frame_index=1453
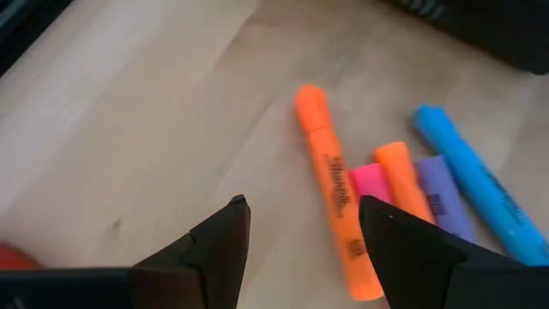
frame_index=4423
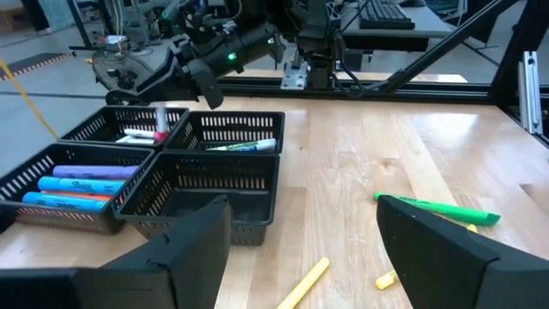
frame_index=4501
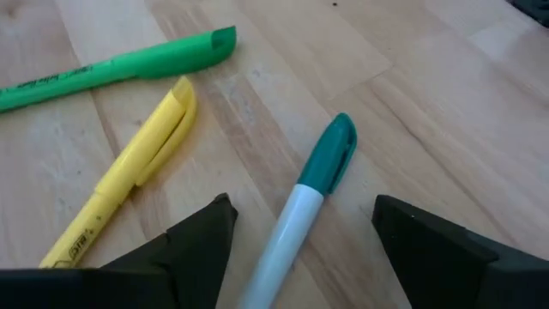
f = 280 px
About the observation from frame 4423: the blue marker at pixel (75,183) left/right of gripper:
left
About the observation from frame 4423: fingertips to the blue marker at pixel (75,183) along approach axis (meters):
0.206
